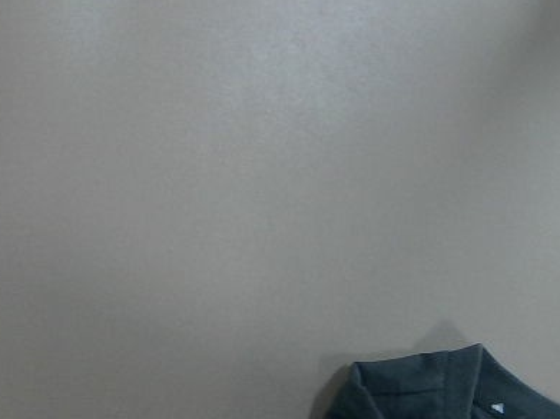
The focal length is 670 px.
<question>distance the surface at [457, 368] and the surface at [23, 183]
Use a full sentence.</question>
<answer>The distance of the surface at [457, 368] from the surface at [23, 183] is about 208 millimeters.</answer>
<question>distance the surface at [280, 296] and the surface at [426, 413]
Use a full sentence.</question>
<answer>The distance of the surface at [280, 296] from the surface at [426, 413] is about 88 millimeters.</answer>
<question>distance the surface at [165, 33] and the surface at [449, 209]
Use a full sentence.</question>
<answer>The distance of the surface at [165, 33] from the surface at [449, 209] is about 165 millimeters.</answer>
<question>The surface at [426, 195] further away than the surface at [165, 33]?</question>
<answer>Yep.</answer>
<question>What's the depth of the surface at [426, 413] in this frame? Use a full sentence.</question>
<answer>The distance from the camera to the surface at [426, 413] is 302 millimeters.</answer>
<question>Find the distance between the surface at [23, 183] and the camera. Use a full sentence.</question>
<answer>The range from the camera to the surface at [23, 183] is 248 millimeters.</answer>
